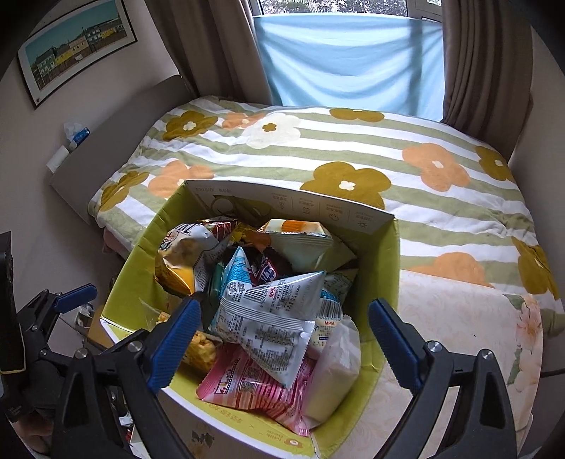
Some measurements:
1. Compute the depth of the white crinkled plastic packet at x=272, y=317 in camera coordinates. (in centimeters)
Somewhere near 17.4 cm.
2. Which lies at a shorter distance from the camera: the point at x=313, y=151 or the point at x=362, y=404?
Pretty sure it's the point at x=362, y=404.
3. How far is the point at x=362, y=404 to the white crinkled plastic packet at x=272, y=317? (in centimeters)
~10.5 cm
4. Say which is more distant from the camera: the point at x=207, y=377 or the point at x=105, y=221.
The point at x=105, y=221 lies farther out.
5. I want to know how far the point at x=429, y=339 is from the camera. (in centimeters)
Somewhere near 22.7 cm.
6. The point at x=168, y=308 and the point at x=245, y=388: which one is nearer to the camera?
The point at x=245, y=388 is closest.
